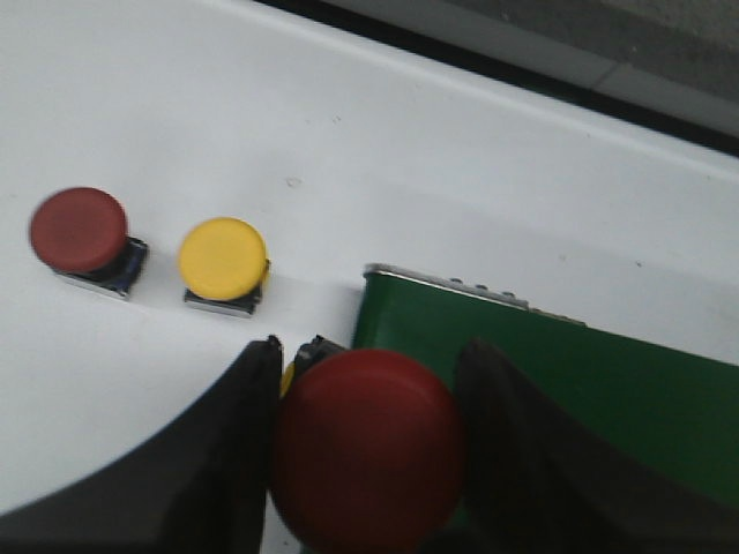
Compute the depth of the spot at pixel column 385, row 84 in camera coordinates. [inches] 14.9
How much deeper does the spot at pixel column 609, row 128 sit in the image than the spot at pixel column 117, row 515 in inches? 13.5
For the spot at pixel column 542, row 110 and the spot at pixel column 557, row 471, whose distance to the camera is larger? spot at pixel column 542, row 110
